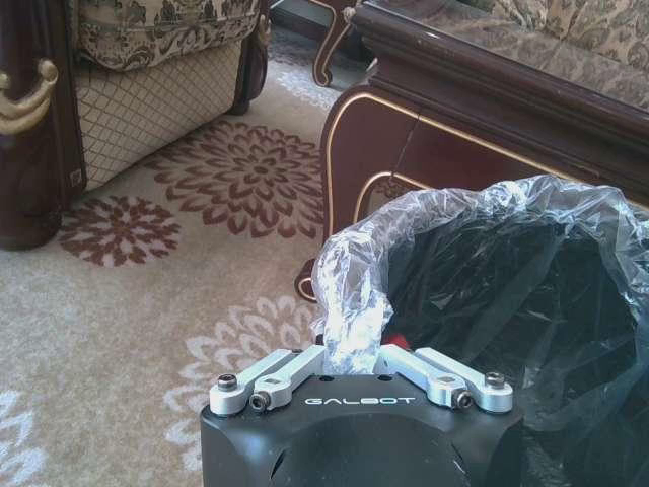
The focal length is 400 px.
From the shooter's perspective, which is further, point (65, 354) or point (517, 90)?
point (65, 354)

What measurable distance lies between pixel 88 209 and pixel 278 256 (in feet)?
1.279

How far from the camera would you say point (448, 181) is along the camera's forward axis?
1.844 feet

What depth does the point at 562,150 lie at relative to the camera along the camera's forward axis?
493mm

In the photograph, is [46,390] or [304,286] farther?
[304,286]

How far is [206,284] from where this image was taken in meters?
0.741

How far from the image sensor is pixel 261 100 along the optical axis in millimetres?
1444

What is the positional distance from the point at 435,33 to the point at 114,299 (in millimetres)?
615

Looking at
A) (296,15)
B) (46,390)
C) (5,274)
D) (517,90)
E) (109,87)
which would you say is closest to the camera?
(517,90)

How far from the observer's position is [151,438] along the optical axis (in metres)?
0.518

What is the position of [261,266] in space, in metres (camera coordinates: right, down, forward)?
(-0.134, 0.034, 0.820)

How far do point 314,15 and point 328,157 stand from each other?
6.829 ft

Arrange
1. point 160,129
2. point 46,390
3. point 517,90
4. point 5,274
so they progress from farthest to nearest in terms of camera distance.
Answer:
point 160,129 > point 5,274 > point 46,390 > point 517,90

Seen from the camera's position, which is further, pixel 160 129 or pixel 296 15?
pixel 296 15

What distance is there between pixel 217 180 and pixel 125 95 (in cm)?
30.2

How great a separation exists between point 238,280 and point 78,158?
1.158ft

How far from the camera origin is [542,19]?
143.2 centimetres

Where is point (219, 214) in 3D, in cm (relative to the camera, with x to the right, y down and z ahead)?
(-24.2, -8.0, 90.4)

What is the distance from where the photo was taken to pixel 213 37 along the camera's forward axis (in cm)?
82.6

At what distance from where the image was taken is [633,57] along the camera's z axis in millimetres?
1745

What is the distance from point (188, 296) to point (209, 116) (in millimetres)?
612

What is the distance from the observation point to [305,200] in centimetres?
104.6

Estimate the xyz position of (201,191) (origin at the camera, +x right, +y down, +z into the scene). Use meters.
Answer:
(-0.298, -0.140, 0.950)
